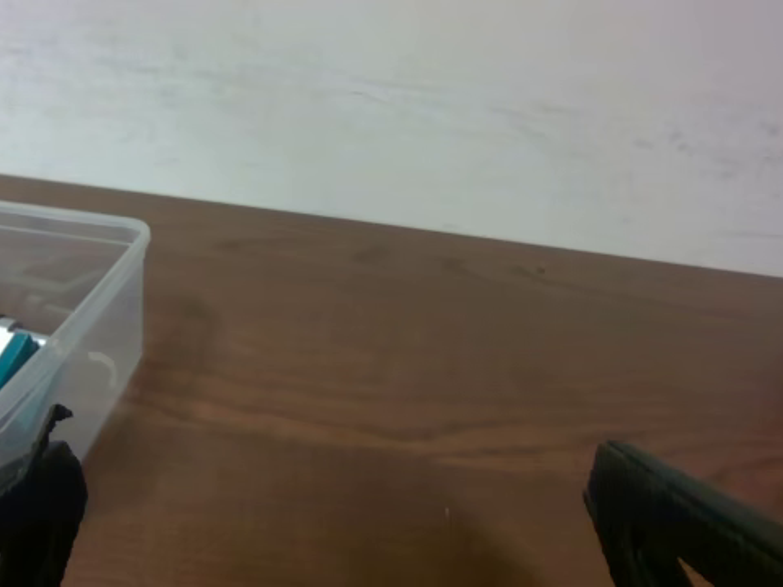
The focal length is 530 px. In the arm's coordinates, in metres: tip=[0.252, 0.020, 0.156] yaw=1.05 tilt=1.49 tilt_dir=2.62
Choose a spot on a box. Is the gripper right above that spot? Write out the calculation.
Box: at (39, 263)
Going straight down, the gripper lands: below the image
Error right in the image ≈ -0.188 m
Error up in the image ≈ 0.243 m
Image right, in the arm's axes = (cos(yaw), sin(yaw)) = (cos(1.05), sin(1.05)) = (0.498, 0.867)
Image up, in the arm's axes = (-sin(yaw), cos(yaw)) = (-0.867, 0.498)
Move = error right * image right + error up * image up = -0.188 * (0.498, 0.867) + 0.243 * (-0.867, 0.498) = (-0.304, -0.042) m
Goal = tip + move = (0.252, 0.020) + (-0.304, -0.042) = (-0.052, -0.022) m
Length of the move = sqrt((-0.304)^2 + (-0.042)^2) = 0.307 m
Lined up (within 0.02 m)? 0.307 >= 0.02, so no
